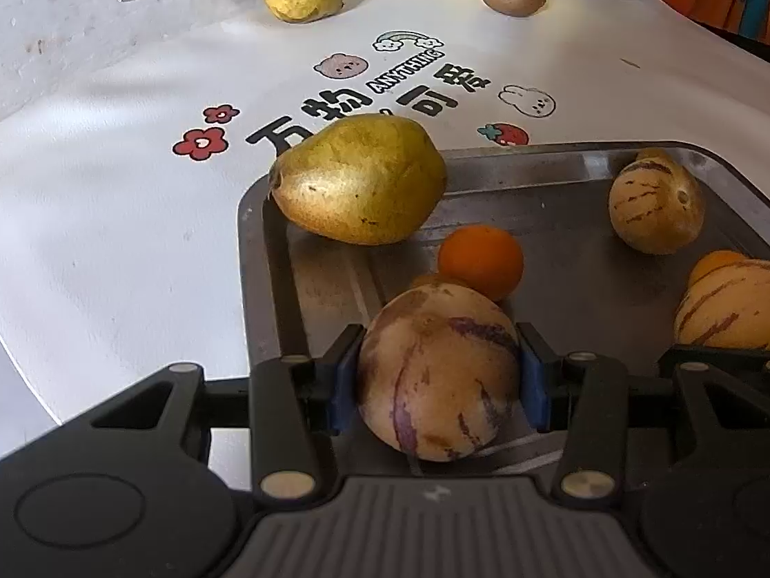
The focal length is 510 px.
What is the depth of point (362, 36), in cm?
39.1
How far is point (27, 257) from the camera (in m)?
0.182
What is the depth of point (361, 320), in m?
0.193
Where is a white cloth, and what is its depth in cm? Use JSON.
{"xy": [94, 243], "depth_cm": 19.8}
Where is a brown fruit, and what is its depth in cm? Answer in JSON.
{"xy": [439, 352], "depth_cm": 11.9}
